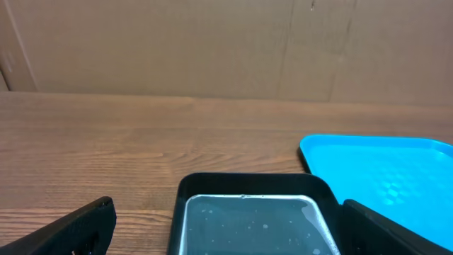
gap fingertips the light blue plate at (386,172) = 15.1 in
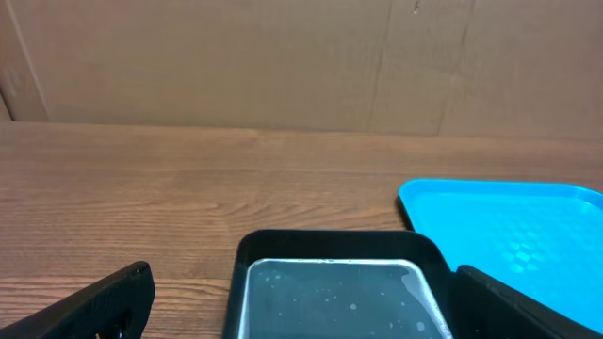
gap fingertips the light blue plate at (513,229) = 15.1 in
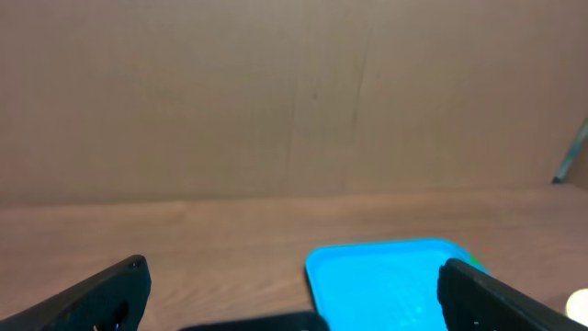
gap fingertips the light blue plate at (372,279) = 17.2 in
